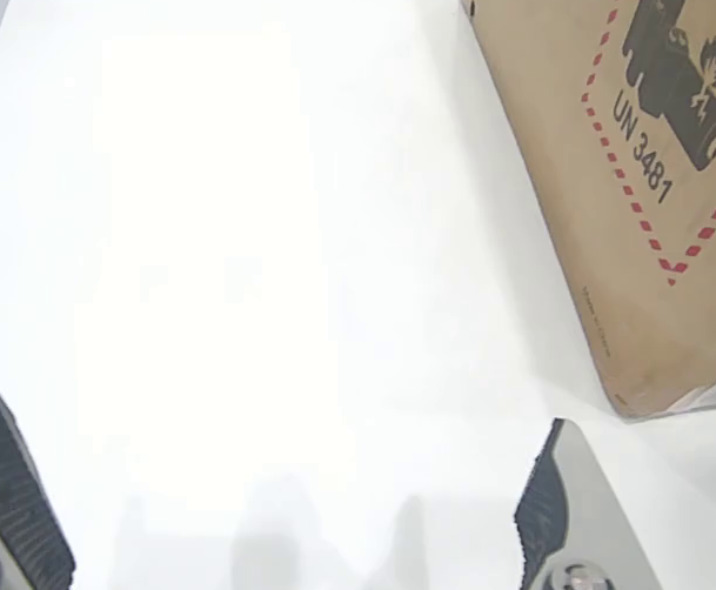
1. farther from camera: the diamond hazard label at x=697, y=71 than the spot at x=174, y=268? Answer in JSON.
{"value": false}
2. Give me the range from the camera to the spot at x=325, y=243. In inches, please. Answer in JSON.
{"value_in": 11.8}
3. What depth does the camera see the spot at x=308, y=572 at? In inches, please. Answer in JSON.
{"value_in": 7.9}
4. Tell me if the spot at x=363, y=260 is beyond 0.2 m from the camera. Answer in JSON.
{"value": true}
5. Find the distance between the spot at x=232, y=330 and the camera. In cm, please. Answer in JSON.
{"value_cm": 26.9}
